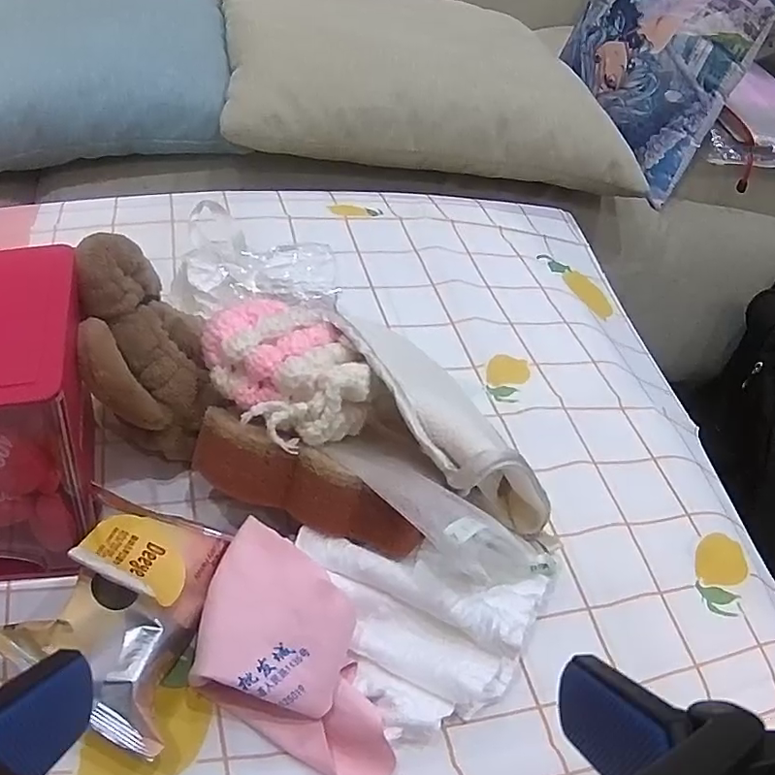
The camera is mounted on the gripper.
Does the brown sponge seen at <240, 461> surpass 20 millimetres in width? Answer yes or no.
Yes.
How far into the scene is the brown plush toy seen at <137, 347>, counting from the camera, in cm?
It's roughly 35.9 centimetres from the lens.
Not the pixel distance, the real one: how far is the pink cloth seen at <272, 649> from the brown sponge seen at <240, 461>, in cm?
Somewhere around 9.2 centimetres.
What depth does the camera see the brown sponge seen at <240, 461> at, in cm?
About 34.3 centimetres from the camera.
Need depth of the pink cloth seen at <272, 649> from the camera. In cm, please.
It's 30.2 centimetres away.
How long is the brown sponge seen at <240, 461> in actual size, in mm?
Maybe 118 millimetres.
